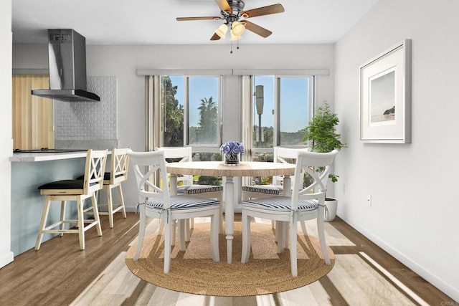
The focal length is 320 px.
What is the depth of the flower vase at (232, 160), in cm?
297.3
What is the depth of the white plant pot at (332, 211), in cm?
412.5
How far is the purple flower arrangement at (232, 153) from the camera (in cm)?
297.5
